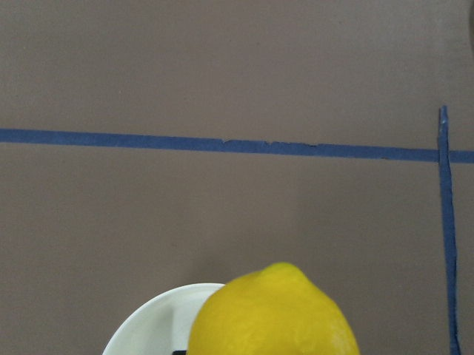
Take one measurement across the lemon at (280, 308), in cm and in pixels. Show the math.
True size ≈ 6.5 cm
Edges: (201, 308), (338, 308)
Size in the image = 338 − 201 = 137 px
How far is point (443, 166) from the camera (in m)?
0.256
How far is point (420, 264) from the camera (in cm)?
24.4
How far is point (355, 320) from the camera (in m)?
0.235
